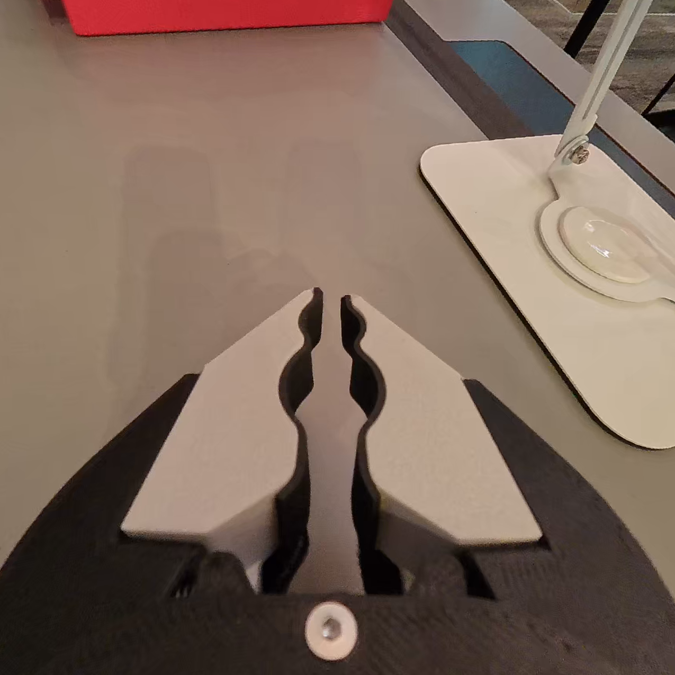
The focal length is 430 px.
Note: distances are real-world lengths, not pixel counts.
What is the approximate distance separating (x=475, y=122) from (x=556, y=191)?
89mm

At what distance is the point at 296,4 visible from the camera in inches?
13.72

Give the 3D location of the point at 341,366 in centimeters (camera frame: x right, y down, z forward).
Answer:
(0.1, 1.3, 19.7)

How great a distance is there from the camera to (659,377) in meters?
0.224

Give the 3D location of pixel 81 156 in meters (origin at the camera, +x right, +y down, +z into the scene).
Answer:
(-0.145, -0.102, 0.238)

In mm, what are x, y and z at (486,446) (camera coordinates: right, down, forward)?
(27, 20, 79)

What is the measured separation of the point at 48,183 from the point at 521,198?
0.282 m

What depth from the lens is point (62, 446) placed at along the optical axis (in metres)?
0.157

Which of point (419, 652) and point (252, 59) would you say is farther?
point (252, 59)

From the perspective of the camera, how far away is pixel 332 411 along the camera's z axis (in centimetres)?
18.5

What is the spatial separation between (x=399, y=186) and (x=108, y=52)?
0.225m

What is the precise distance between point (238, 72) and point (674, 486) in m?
0.365

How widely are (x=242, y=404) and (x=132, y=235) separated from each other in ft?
0.549

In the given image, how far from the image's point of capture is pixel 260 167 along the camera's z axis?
26.1 cm

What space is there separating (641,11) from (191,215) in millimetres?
251

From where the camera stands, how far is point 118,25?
0.984ft

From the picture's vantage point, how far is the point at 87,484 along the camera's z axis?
0.070 metres

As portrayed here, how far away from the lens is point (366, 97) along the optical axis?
32.6 cm

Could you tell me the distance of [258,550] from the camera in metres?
0.070
